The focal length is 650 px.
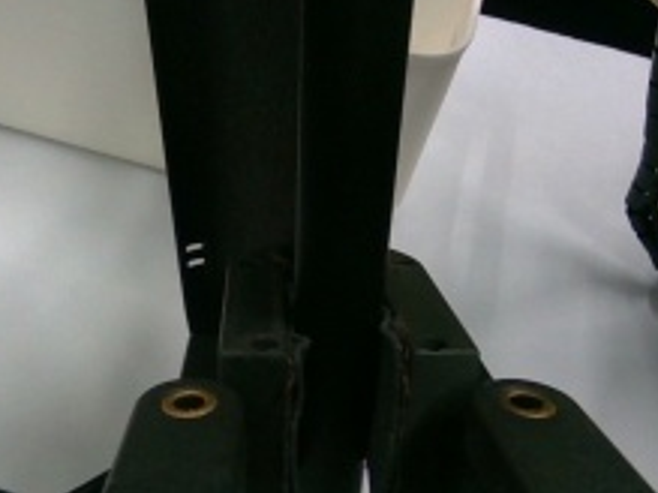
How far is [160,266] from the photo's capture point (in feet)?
0.886

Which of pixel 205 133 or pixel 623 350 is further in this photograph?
pixel 623 350

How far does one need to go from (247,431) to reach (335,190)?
1.19 inches

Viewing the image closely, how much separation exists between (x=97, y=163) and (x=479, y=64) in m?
0.236

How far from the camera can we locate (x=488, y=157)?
1.154 feet

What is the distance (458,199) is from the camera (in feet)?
1.073

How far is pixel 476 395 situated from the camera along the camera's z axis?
0.077 meters

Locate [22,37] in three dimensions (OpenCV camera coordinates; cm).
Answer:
(-12.6, -8.6, 26.0)

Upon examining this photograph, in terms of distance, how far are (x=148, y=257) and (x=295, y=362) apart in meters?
0.209

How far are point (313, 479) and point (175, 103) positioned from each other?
74 mm

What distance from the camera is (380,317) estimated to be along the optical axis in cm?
8.3

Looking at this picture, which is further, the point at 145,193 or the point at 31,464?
the point at 145,193

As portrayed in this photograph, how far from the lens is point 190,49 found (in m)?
0.113

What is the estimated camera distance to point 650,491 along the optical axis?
6.3 centimetres

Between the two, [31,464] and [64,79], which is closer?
[31,464]

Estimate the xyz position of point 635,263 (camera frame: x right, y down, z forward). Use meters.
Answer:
(0.140, 0.008, 0.318)

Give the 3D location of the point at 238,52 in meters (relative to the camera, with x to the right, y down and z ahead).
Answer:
(-0.015, -0.031, 0.106)

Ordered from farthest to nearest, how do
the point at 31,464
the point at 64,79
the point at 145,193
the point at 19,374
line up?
the point at 145,193
the point at 64,79
the point at 19,374
the point at 31,464

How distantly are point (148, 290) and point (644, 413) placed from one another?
20.1 centimetres

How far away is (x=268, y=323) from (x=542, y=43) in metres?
0.408

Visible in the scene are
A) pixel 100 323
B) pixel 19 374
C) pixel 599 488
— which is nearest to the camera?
pixel 599 488

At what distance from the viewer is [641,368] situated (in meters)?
0.277

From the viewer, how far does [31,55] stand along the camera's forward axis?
0.873ft
